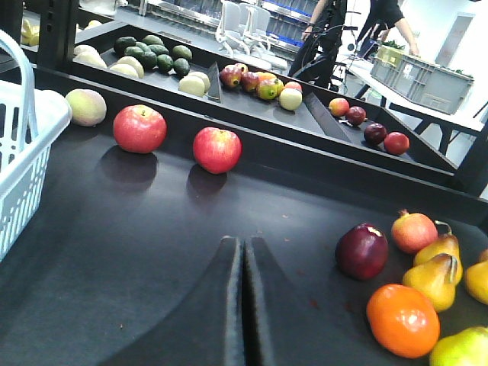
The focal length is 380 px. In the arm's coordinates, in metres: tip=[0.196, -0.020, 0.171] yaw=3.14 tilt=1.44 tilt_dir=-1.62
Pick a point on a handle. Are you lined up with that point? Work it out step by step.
Handle: at (16, 52)
Going straight down, the gripper lands: below the picture
Offset right in the picture ≈ -0.180 m
Offset up in the picture ≈ 0.233 m
Picture right, in the arm's axes = (cos(yaw), sin(yaw)) = (cos(3.14), sin(3.14)) = (-1.000, 0.002)
Picture up, in the arm's axes = (-sin(yaw), cos(yaw)) = (-0.002, -1.000)
Move = offset right · picture right + offset up · picture up = -0.180 · (-1.000, 0.002) + 0.233 · (-0.002, -1.000) = (0.180, -0.233) m
Target = tip + move = (0.196, -0.020) + (0.180, -0.233) = (0.376, -0.253) m
Distance to move = √(0.180² + (-0.233)²) = 0.294 m
Lined up (within 0.02 m)? 0.294 ≥ 0.02, so no
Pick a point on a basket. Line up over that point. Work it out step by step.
Basket: at (34, 116)
Going straight down, the gripper lands: below the picture
Offset right in the picture ≈ -0.170 m
Offset up in the picture ≈ 0.256 m
Picture right, in the arm's axes = (cos(yaw), sin(yaw)) = (cos(3.14), sin(3.14)) = (-1.000, 0.002)
Picture up, in the arm's axes = (-sin(yaw), cos(yaw)) = (-0.002, -1.000)
Move = offset right · picture right + offset up · picture up = -0.170 · (-1.000, 0.002) + 0.256 · (-0.002, -1.000) = (0.169, -0.256) m
Target = tip + move = (0.196, -0.020) + (0.169, -0.256) = (0.365, -0.276) m
Distance to move = √(0.169² + (-0.256)²) = 0.307 m
Lined up before the move (within 0.02 m)? 0.307 ≥ 0.02, so no
